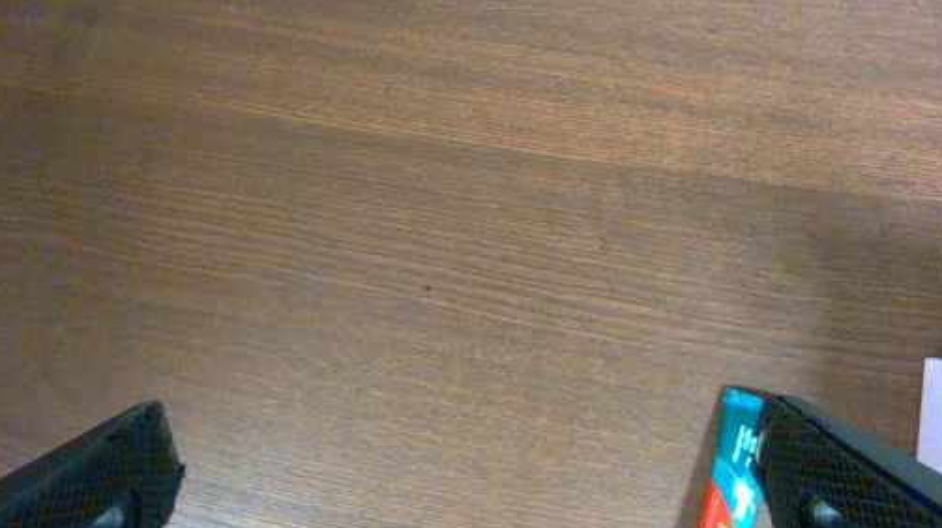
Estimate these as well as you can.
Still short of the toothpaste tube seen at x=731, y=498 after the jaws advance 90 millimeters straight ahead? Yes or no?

Yes.

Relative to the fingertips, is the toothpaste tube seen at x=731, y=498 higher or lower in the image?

Lower.

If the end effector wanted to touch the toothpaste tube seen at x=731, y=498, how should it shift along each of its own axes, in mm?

right: 138, down: 206 and forward: 154

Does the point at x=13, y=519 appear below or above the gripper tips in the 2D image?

Below.

